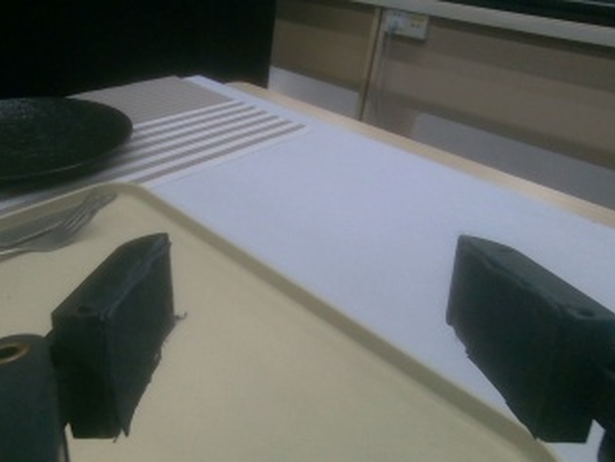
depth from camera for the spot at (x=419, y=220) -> Approx. 393 millimetres
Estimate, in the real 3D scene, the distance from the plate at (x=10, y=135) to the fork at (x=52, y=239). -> Approx. 191 millimetres
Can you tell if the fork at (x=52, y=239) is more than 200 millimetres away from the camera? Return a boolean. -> True
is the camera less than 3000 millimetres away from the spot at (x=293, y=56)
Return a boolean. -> True
